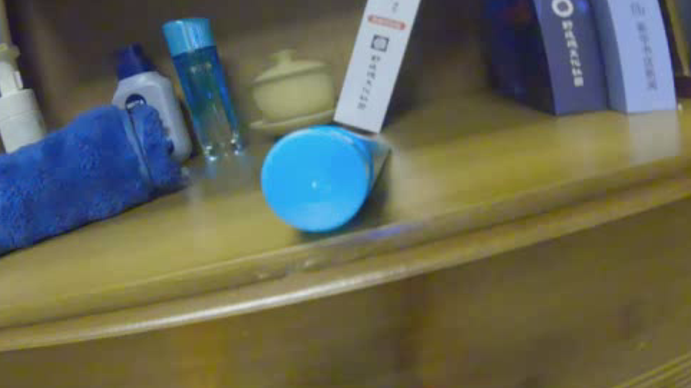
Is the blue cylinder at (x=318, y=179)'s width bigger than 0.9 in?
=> yes
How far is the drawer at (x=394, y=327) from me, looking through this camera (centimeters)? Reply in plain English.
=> The drawer at (x=394, y=327) sits 13.6 cm from the camera.
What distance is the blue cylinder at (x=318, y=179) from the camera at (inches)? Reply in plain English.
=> From the viewpoint of this photo, the blue cylinder at (x=318, y=179) is 5.5 in away.
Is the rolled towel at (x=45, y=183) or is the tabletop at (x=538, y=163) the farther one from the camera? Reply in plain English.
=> Depth comparison of the rolled towel at (x=45, y=183) and the tabletop at (x=538, y=163): the farther is the rolled towel.
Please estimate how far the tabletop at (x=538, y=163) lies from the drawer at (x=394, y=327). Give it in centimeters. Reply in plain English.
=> The vector from the tabletop at (x=538, y=163) to the drawer at (x=394, y=327) has a length of 9.0 cm.
